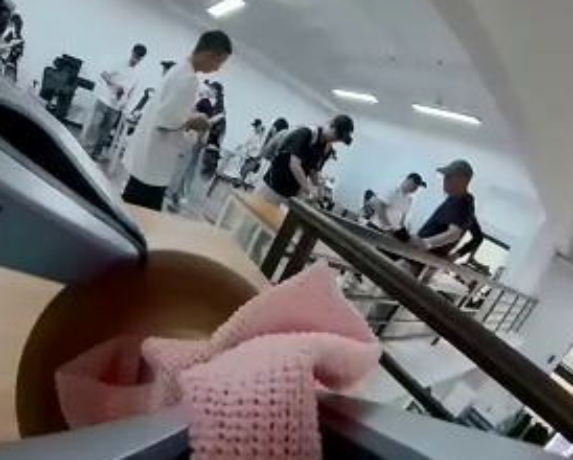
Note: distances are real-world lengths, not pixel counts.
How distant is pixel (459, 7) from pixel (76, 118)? About 5606 mm.
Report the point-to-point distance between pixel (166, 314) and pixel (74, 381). Looks like 54 mm.
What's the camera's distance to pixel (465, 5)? The depth is 1170 mm.
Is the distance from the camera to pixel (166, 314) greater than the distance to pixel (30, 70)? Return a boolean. False
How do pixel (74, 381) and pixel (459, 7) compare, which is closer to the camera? pixel (74, 381)
